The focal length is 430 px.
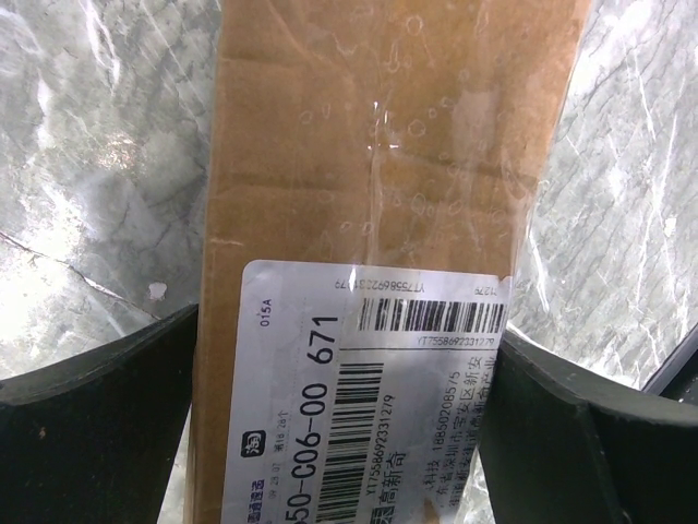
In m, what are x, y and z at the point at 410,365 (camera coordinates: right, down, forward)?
(0.015, 0.023, 0.100)

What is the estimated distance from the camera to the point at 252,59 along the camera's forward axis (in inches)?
3.05

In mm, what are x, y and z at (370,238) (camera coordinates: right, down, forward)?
(5, -6, 91)

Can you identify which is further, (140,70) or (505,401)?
(140,70)

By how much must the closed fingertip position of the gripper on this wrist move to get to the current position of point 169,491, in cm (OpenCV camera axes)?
(-6.6, 7.4, 2.1)

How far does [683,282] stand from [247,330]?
25.4 cm

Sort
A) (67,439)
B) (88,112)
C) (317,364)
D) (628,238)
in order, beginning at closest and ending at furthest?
(67,439) < (317,364) < (88,112) < (628,238)

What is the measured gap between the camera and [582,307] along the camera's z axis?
215mm

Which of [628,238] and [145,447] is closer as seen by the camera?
[145,447]

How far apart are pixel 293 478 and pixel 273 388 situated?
0.025 meters

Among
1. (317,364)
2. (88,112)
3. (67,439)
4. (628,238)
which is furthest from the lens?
(628,238)

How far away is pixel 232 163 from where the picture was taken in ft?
0.267

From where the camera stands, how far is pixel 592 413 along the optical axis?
0.211 feet

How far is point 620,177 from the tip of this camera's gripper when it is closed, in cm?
15.4

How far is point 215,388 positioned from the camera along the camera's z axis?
90 mm

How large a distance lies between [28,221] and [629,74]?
0.236 meters

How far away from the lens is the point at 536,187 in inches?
3.90

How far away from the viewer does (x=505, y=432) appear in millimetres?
98

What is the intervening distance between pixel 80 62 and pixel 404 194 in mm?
103

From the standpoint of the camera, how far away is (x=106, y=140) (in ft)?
0.420

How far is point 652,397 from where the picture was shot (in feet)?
0.249

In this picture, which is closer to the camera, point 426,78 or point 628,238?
point 426,78

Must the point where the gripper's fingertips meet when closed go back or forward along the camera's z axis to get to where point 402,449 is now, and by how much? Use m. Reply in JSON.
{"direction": "back", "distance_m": 0.043}

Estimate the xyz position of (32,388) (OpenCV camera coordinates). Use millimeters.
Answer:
(-56, 22, 75)

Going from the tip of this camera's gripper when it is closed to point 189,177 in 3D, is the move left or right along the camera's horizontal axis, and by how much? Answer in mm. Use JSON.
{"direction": "left", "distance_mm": 46}

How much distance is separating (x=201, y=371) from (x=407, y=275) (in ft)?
0.160

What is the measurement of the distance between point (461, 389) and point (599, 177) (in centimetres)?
14.3
